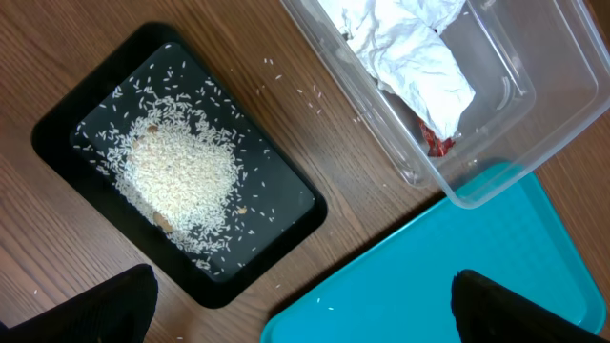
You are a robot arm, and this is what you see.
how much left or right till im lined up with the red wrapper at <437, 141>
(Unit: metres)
For the red wrapper at <437, 141>: 0.139 metres right.
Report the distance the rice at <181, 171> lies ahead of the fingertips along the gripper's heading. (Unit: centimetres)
Approx. 24.8 centimetres.
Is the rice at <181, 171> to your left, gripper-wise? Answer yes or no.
yes
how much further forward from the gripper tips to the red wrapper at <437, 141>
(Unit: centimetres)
About 23.9 centimetres, forward only.
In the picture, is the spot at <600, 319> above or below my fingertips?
In the picture, the spot at <600, 319> is below the fingertips.
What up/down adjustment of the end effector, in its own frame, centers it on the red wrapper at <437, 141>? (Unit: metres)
The gripper should go 0.043 metres down.
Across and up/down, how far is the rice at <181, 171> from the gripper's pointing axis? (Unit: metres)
The gripper should go 0.144 metres left and 0.084 metres down.
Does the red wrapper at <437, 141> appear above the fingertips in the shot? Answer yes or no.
Yes.
